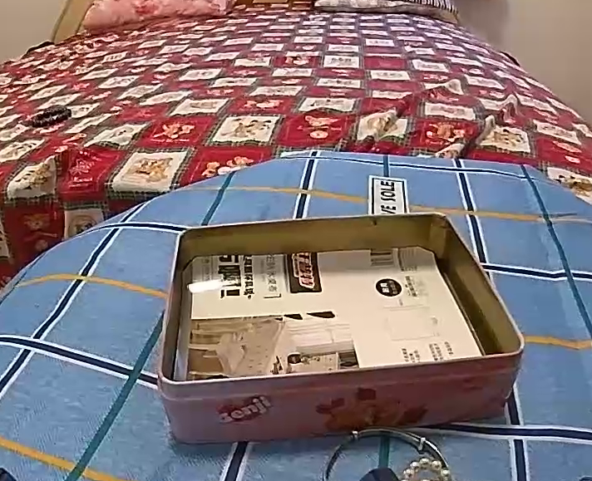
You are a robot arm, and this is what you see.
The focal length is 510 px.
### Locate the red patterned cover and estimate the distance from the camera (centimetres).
(221, 113), 71 centimeters

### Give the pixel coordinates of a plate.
This photo doesn't show any plate.

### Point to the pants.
No pants in view, so I can't say.

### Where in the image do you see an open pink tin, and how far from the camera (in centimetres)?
(337, 404), 25 centimeters

